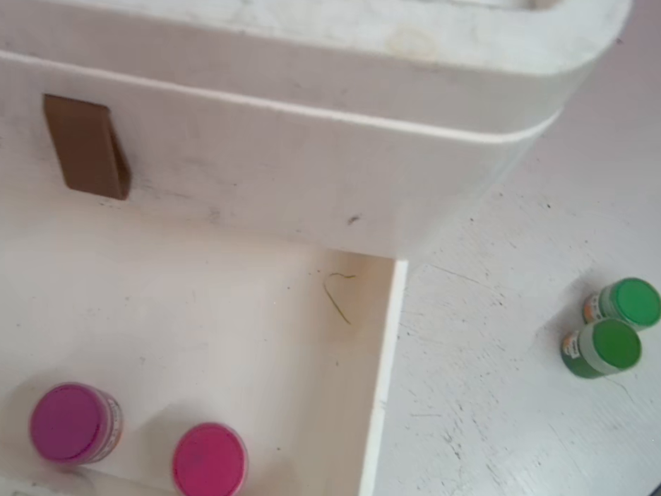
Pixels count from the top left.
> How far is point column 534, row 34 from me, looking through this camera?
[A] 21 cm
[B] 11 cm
[B] 11 cm
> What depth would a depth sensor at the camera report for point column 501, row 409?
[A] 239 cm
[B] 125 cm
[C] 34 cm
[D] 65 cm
[C] 34 cm
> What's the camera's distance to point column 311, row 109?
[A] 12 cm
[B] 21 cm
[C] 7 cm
[A] 12 cm
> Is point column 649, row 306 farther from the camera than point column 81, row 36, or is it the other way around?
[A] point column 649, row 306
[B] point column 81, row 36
[A] point column 649, row 306
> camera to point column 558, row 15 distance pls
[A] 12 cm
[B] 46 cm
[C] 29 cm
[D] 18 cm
[A] 12 cm
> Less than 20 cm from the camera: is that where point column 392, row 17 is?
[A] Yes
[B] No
[A] Yes
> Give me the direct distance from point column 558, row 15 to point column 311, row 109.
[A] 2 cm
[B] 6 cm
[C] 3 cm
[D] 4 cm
[B] 6 cm
